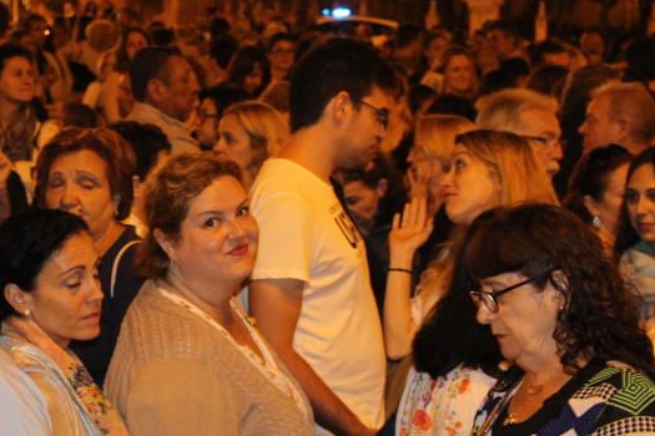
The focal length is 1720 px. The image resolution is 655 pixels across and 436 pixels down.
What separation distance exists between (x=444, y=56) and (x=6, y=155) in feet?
17.9

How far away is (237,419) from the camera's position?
4.58 meters

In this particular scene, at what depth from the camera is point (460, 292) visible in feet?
15.1

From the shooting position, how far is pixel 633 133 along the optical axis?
342 inches

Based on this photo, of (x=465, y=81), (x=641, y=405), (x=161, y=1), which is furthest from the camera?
(x=161, y=1)

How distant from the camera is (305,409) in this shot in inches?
196

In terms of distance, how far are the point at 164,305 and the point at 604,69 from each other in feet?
20.7

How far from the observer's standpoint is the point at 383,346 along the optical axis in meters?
6.27

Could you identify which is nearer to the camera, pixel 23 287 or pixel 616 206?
pixel 23 287

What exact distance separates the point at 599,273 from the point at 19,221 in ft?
5.40

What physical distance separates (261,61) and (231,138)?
20.6 feet

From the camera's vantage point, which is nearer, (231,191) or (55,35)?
(231,191)

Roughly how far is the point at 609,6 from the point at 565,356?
4384cm

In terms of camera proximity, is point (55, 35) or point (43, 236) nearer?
point (43, 236)

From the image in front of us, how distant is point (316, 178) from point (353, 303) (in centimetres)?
46

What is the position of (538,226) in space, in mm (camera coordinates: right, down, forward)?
(482, 19, 3981)

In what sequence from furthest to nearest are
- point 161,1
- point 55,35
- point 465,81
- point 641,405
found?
point 161,1
point 55,35
point 465,81
point 641,405

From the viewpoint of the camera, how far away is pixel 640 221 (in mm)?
7018

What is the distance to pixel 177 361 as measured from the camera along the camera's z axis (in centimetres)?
453

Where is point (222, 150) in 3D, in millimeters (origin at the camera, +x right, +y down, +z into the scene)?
(-526, -341, 8635)

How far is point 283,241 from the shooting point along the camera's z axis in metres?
5.83

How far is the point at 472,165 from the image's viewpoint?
6423mm

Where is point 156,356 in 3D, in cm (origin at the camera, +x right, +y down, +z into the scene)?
(-45, 37, 455)
